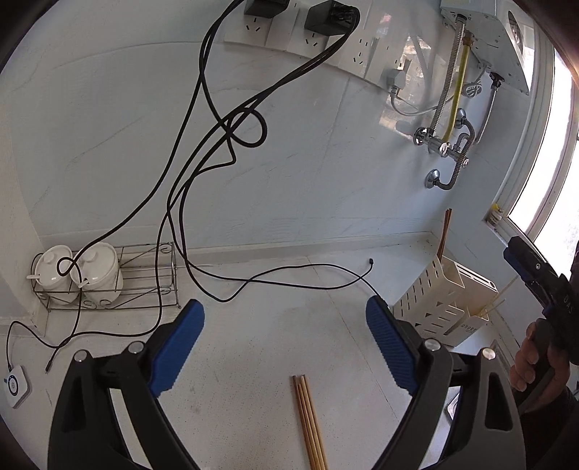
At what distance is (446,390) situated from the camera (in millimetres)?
44

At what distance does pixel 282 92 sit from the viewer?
271mm

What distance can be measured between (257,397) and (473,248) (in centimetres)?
79.5

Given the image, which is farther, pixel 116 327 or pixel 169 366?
pixel 116 327

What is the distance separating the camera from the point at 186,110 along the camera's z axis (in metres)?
0.243

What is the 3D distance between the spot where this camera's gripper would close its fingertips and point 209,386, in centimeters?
24.8

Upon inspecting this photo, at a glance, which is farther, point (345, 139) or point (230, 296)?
point (230, 296)

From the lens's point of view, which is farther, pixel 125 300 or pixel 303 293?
pixel 303 293

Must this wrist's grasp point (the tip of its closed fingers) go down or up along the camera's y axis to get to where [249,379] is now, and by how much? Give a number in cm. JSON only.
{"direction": "down", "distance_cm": 17.2}

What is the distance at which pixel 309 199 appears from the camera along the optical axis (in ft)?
1.425

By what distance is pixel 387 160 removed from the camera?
43.0 cm

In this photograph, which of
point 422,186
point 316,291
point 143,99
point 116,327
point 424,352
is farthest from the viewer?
point 422,186

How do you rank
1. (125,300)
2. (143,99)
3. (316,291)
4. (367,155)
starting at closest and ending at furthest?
1. (143,99)
2. (125,300)
3. (367,155)
4. (316,291)

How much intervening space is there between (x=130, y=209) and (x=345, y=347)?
44.9cm

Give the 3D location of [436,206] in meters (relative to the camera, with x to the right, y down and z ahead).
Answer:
(0.523, -0.126, 0.642)

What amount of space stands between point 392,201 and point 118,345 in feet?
2.218

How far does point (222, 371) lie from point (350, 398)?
210 mm

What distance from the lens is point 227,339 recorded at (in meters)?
0.332

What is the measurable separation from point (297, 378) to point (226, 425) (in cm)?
13.5

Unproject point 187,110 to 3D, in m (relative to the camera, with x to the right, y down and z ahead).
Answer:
(-0.135, -0.181, 0.244)

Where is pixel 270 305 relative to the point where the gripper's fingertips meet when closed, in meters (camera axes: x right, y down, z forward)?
(-0.031, 0.083, 0.276)

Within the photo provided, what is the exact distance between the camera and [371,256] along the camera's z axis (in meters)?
0.596

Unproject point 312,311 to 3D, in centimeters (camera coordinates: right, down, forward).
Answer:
(5.0, 13.2, 41.6)

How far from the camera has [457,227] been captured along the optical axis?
639 mm

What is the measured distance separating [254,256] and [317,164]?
9.08 inches

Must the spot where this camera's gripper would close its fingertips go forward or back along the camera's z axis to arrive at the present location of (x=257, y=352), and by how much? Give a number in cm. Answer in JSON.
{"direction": "forward", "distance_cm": 19.7}

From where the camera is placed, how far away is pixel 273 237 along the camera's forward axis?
47.3 centimetres
